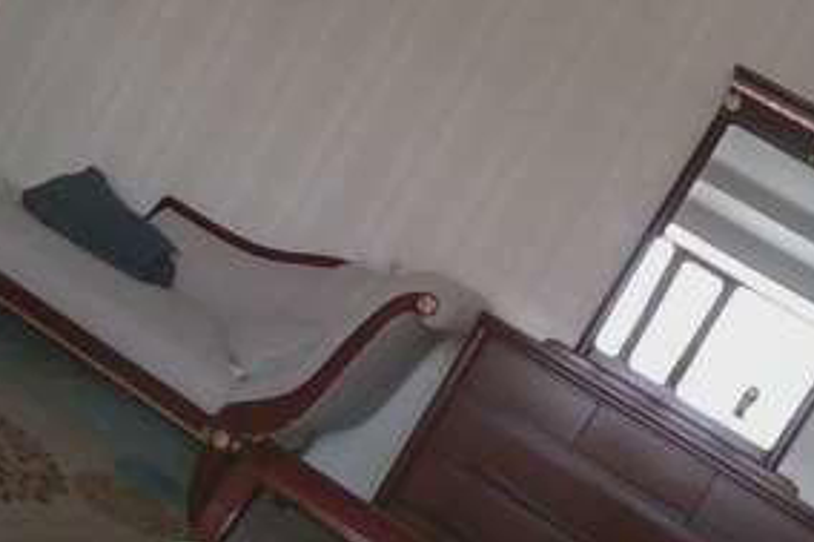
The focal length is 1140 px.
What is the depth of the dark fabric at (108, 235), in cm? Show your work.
Actual size ≈ 45.2 cm
Opposite edges: (52, 178), (159, 286)
Size in the image = √((159 − 52)² + (286 − 178)²) = 152 px
Distance = focal length × actual size ÷ size in the image = 1140 × 45.2 ÷ 152 = 339.0 cm
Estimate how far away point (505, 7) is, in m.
3.501
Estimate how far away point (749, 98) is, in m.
3.285
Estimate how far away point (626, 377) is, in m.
3.391
